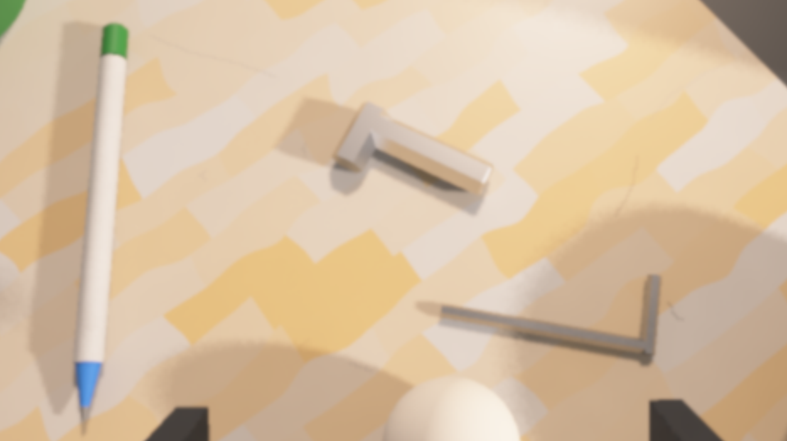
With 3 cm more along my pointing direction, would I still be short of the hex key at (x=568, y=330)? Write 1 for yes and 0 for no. 1
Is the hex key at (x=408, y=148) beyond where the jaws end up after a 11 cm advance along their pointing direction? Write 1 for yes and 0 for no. 0
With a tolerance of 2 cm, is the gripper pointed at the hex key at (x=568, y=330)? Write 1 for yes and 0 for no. 0
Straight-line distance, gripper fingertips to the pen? 12 cm
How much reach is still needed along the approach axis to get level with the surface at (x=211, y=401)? 7 cm
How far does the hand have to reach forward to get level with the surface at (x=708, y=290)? 8 cm
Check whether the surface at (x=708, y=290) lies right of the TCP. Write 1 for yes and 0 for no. 1
